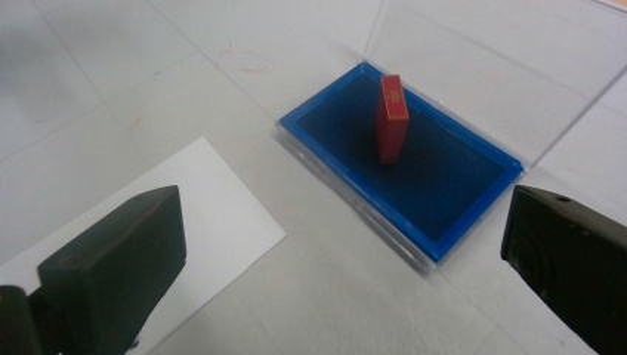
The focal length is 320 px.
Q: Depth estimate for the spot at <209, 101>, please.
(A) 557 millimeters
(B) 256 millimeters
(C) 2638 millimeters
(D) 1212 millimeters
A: (B)
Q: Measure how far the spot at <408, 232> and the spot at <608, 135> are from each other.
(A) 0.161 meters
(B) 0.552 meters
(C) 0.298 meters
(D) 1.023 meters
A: (A)
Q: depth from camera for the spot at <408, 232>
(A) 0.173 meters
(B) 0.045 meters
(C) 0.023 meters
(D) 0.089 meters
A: (A)
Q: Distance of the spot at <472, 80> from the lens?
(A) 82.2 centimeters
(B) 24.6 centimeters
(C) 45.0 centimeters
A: (B)
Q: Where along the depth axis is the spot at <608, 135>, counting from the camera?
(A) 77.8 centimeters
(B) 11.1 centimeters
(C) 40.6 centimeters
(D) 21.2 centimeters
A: (D)
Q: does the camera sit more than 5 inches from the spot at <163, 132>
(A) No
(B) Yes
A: (B)
